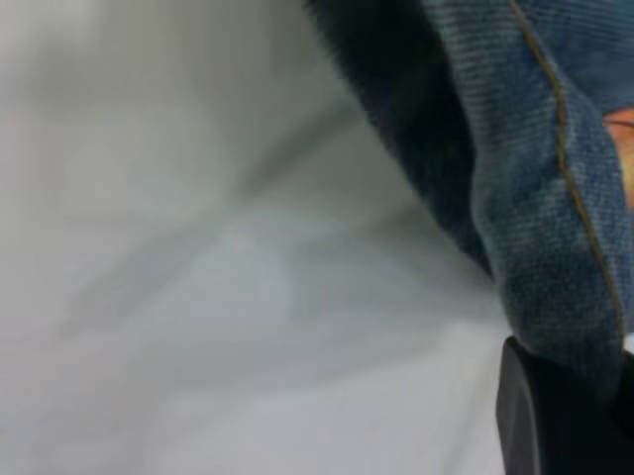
The spot at pixel (382,382) vs the spot at pixel (32,199): how much deeper into the scene is the first? 54 mm
What's nearer the camera in this picture, the spot at pixel (411,425) or the spot at pixel (102,75)? The spot at pixel (102,75)
Let me know the depth of the spot at pixel (216,194). 157 mm
